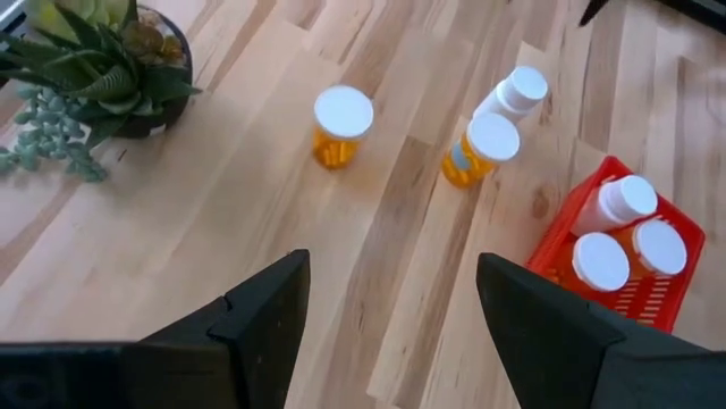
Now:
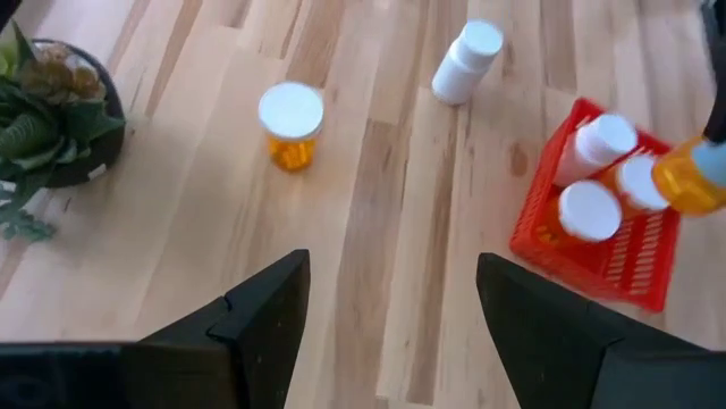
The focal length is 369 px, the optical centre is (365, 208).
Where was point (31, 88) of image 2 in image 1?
[130, 45]
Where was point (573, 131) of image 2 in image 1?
[598, 185]
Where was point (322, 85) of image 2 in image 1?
[372, 96]
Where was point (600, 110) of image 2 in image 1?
[627, 172]
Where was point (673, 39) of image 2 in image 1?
[708, 120]
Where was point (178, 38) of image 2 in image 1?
[251, 27]
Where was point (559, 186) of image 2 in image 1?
[575, 235]
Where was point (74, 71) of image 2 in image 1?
[164, 37]
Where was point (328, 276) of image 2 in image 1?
[343, 272]
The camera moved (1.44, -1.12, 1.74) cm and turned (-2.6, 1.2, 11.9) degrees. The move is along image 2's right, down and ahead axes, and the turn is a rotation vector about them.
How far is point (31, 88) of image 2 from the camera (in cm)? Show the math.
In image 1: (130, 45)
Lens distortion: small
Corrected for the turn = (130, 45) rotated by (2.6, -1.2, -11.9) degrees = (83, 77)
Parallax in x = 83 − 31 = 52 px
Pixels from centre = 83 − 365 = -282 px
Depth = (focal length × move right − pixels from centre × move ahead) / parallax = (369 × 1.44 − (-282) × 1.74) / 52 = (531.36 − (-490.68)) / 52 = 1022.04 / 52 = 19.7 cm
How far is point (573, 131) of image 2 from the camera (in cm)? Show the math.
In image 1: (598, 185)
Lens distortion: small
Corrected for the turn = (598, 185) rotated by (2.6, -1.2, -11.9) degrees = (578, 122)
Parallax in y = 122 − 131 = -9 px, too small to triangulate
Estimated depth ≈ 31.4 cm
